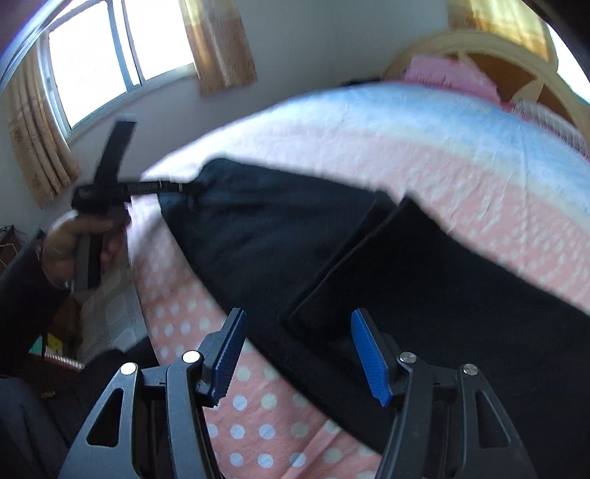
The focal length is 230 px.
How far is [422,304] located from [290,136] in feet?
1.283

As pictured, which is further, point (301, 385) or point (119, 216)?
point (119, 216)

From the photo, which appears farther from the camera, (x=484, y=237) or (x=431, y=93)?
(x=431, y=93)

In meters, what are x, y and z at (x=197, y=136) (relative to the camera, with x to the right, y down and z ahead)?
(-0.619, -0.733, 1.178)

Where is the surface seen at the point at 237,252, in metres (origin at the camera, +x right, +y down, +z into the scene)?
(-0.050, -0.001, 0.188)

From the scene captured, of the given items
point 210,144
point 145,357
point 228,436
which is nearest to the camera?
point 228,436

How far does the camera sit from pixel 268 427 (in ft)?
0.334

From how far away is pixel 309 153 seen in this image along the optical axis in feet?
1.077

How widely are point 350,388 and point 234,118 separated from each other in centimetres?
158.0

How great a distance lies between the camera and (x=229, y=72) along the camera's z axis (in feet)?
3.075

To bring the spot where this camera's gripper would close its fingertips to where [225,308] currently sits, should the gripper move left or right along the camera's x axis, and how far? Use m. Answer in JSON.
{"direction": "left", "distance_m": 0.053}

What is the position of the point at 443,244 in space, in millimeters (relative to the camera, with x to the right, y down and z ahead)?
(111, -7, 145)

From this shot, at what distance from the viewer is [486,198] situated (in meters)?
0.192

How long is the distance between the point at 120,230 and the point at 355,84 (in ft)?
5.597

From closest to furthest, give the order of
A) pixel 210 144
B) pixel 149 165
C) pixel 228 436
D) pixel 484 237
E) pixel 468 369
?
1. pixel 468 369
2. pixel 228 436
3. pixel 484 237
4. pixel 210 144
5. pixel 149 165

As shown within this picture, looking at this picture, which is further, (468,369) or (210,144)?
(210,144)

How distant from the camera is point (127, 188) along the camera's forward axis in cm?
18.3

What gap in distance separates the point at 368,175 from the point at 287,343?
215 mm

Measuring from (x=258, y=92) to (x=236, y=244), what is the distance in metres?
1.562

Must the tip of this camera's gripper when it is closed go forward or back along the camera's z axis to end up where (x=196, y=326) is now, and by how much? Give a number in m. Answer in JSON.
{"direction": "forward", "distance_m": 0.027}

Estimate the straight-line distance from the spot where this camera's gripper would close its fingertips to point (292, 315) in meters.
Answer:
0.009

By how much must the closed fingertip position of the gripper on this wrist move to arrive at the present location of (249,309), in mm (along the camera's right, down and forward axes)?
(-33, 2, 22)

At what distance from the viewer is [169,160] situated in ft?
1.626

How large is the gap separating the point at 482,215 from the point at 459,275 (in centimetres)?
10.8

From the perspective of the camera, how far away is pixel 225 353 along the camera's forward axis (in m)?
0.080

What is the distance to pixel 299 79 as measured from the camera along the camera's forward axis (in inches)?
55.20

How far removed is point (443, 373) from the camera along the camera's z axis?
6.4 cm
